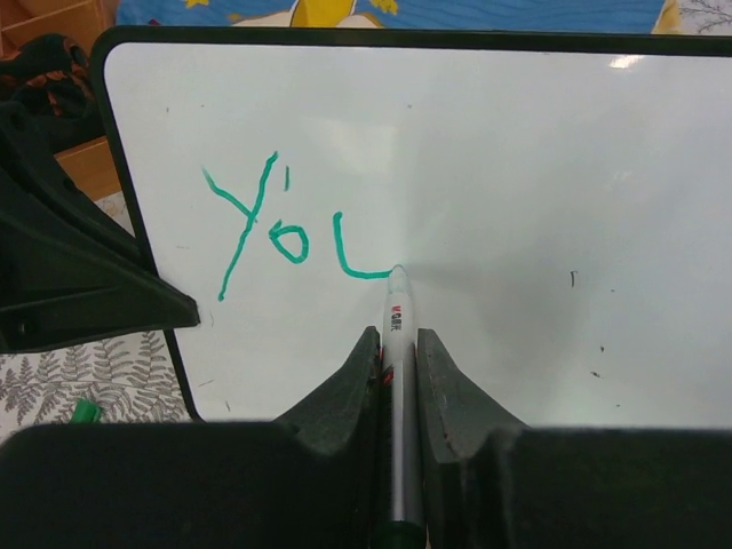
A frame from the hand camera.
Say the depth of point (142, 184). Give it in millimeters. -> 218 mm
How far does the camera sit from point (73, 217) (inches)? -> 9.1 in
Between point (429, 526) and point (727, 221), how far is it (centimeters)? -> 15.6 cm
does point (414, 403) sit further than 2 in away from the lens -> Yes
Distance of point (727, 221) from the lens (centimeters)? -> 16.3 cm
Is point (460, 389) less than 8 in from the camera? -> Yes
